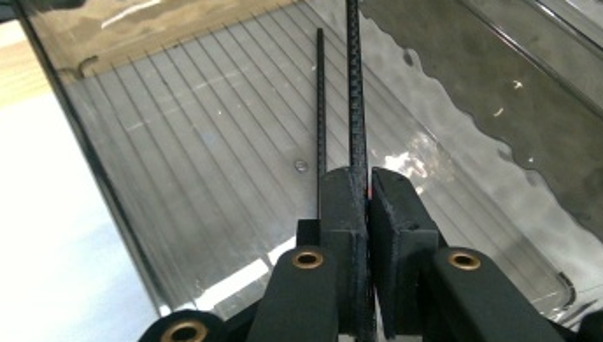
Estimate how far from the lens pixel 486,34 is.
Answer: Approximately 0.166 m.
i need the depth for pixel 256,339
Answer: Approximately 0.052 m.
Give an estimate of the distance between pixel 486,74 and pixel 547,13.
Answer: Approximately 0.149 m.
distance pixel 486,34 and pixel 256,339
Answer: Approximately 0.168 m.
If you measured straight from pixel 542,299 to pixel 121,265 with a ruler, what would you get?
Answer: Approximately 0.195 m.
